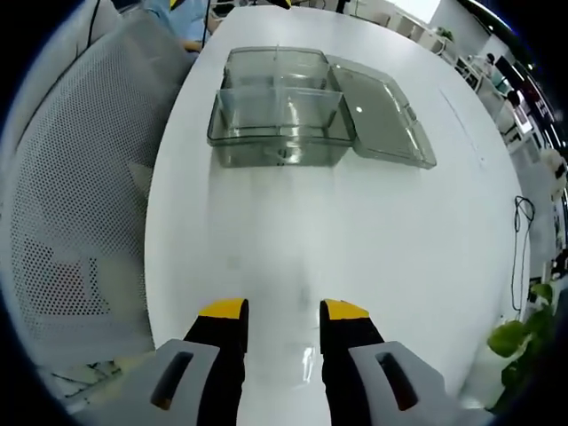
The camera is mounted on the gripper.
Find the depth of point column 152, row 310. 5.0 in
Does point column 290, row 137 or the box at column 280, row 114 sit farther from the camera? The box at column 280, row 114
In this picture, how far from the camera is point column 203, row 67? 8.2 in
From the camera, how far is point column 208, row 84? 7.7 in
